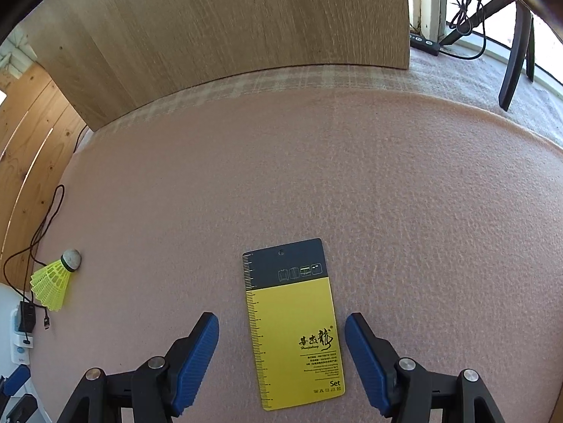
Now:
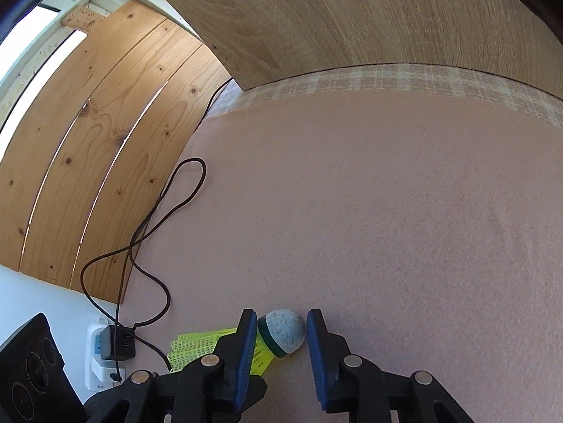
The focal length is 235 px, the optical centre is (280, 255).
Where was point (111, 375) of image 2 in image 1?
[24, 341]
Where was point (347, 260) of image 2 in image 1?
[94, 226]
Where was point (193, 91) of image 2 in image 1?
[68, 134]
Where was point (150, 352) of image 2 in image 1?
[40, 311]
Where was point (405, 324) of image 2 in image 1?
[103, 248]
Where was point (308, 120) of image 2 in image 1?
[105, 155]
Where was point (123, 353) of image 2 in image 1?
[28, 320]
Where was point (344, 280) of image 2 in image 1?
[92, 235]
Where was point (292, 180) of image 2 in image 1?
[89, 192]
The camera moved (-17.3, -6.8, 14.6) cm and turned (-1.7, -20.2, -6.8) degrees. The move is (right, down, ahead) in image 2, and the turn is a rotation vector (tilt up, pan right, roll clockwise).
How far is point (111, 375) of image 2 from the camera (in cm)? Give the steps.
Match in image 1: (24, 341)
Lens distortion: too large to triangulate
Estimated depth: about 23.3 cm
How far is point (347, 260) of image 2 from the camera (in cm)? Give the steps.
Match in image 1: (94, 226)
Lens distortion: too large to triangulate
Estimated depth: about 13.5 cm
